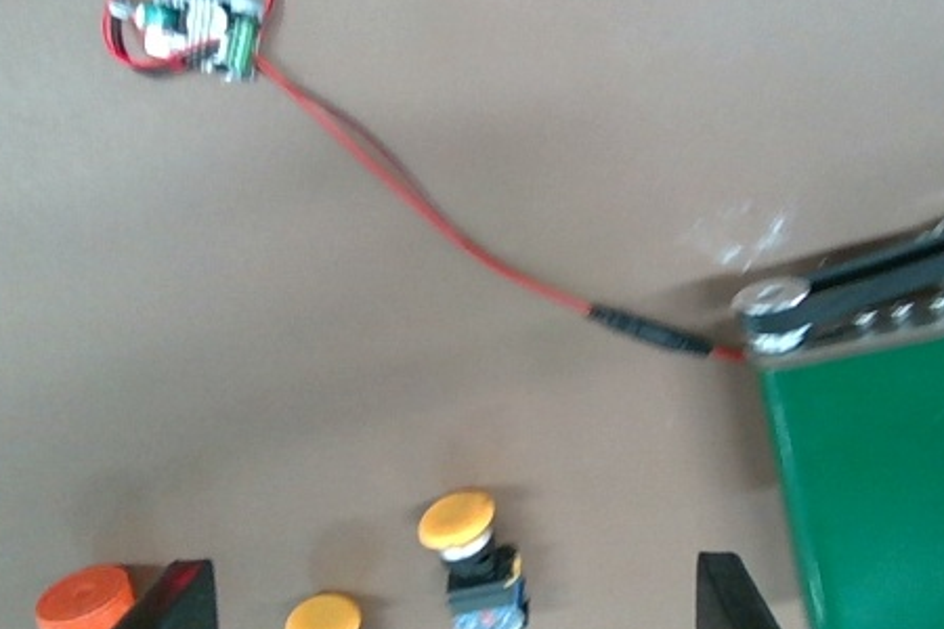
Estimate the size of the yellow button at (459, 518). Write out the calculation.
Actual size ~ 3.9 cm
Endpoints: (418, 529), (493, 510)
Apparent size = sqrt((493 - 418)**2 + (529 - 510)**2) = 77 px
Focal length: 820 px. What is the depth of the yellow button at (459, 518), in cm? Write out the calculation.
Depth = focal length * actual size / apparent size = 820 * 3.9 / 77 = 41.5 cm
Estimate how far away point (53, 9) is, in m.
0.361
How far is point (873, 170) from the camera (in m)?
0.357
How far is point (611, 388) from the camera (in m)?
0.399
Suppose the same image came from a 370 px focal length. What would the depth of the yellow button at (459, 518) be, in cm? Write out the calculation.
Depth = focal length * actual size / apparent size = 370 * 3.9 / 77 = 18.7 cm
